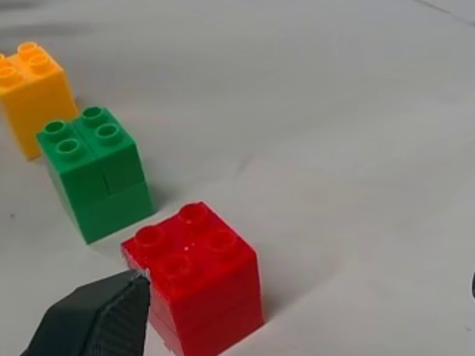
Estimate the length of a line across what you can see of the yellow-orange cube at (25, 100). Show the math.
Physical size ~ 3.1 cm
Opposite edges: (2, 112), (66, 79)
Apparent size = sqrt((66 - 2)**2 + (112 - 79)**2) = 72 px
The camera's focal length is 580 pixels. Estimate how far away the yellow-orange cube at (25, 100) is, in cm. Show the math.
Depth = focal length * physical size / apparent size = 580 * 3.1 / 72 = 25.0 cm
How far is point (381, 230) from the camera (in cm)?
21.8
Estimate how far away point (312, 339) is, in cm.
18.6
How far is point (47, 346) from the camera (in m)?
0.070
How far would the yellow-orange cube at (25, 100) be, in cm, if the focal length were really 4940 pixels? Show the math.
Depth = focal length * physical size / apparent size = 4940 * 3.1 / 72 = 212.7 cm
